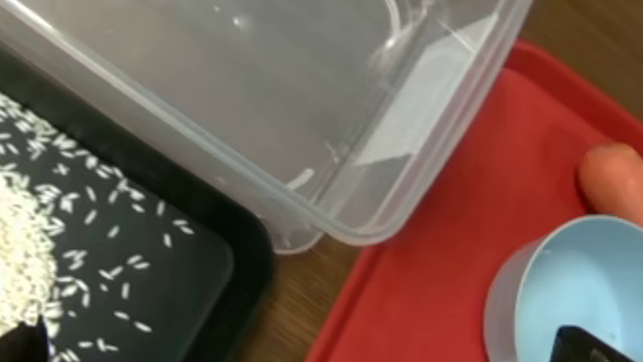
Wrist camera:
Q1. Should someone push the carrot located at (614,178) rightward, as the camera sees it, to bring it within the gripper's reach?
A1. no

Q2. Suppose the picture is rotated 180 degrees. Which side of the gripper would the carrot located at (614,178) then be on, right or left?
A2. left

